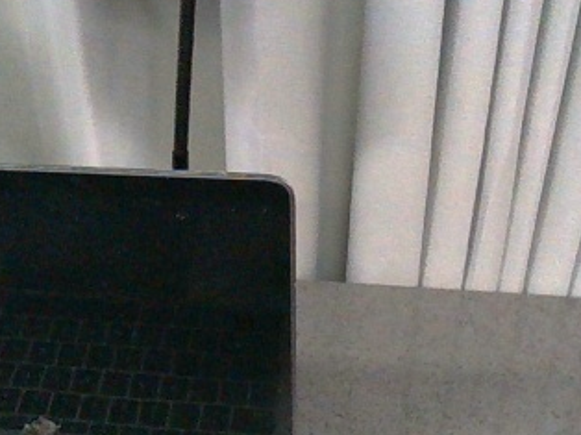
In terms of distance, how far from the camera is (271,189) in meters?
0.281

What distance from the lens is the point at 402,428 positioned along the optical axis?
0.465 m

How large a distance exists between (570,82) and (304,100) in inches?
7.48

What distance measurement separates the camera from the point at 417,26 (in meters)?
0.507

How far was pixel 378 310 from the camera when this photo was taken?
58.6 cm

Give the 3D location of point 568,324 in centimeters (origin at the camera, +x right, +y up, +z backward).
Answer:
(21.8, -8.4, -57.0)

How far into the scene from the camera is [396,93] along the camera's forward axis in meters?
0.534

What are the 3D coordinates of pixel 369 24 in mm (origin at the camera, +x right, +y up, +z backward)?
(55, 134, -529)

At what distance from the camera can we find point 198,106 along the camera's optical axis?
590mm

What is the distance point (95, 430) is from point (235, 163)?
0.856 ft

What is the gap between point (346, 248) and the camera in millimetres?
647

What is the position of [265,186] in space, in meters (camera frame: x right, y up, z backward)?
(-0.009, 0.011, -0.280)

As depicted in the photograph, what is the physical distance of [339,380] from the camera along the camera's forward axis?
0.507 metres

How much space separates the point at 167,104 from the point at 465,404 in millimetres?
322

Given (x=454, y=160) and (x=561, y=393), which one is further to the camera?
(x=454, y=160)

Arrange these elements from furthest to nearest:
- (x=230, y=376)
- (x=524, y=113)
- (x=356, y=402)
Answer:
(x=524, y=113) > (x=356, y=402) > (x=230, y=376)

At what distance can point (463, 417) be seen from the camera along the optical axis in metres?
0.475

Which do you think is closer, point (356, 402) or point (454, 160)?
point (356, 402)

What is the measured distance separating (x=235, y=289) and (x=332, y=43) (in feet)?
0.958

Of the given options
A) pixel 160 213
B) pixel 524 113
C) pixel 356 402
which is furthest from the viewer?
pixel 524 113

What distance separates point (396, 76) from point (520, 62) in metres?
0.084

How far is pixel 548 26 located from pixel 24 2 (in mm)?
395
